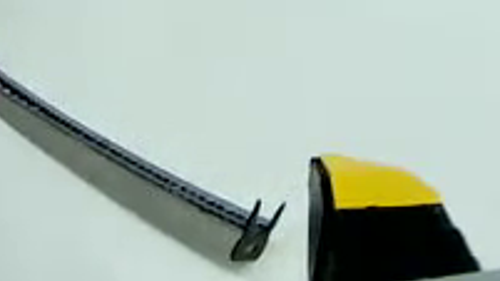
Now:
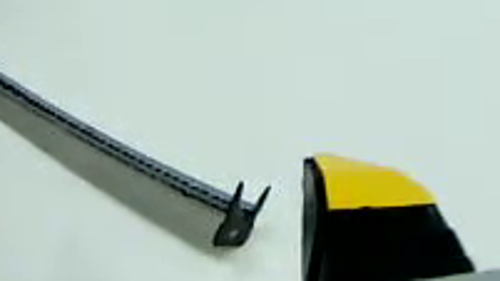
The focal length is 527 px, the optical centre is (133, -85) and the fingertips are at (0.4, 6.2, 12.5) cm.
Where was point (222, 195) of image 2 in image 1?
[239, 210]
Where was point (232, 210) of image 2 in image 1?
[249, 225]
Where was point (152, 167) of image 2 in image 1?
[169, 182]
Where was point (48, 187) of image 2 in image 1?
[58, 195]
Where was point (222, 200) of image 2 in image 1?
[239, 215]
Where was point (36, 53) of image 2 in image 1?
[40, 57]
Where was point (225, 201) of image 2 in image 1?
[242, 216]
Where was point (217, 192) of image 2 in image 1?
[234, 208]
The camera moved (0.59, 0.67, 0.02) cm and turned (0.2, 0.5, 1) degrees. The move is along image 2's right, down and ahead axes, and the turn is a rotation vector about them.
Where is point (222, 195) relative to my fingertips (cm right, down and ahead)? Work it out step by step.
Match in image 1: (239, 210)
Lens distortion: too large to triangulate
Estimated depth: about 17.9 cm
Right of the camera: about 3.4 cm
Down from the camera: about 10.7 cm
Offset = (right, down, depth) - fingertips = (3.4, 10.7, 17.9) - (0.4, 6.2, 12.5) = (3.0, 4.5, 5.4) cm
Would closing now pinch that exact spot? no
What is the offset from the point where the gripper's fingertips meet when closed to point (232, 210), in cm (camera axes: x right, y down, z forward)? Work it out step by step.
Match in image 1: (249, 225)
Lens distortion: too large to triangulate
Estimated depth: about 15.5 cm
Right of the camera: about 3.3 cm
Down from the camera: about 9.9 cm
Offset = (right, down, depth) - fingertips = (3.3, 9.9, 15.5) - (0.4, 6.2, 12.5) = (2.9, 3.7, 3.0) cm
Would closing now pinch that exact spot? no
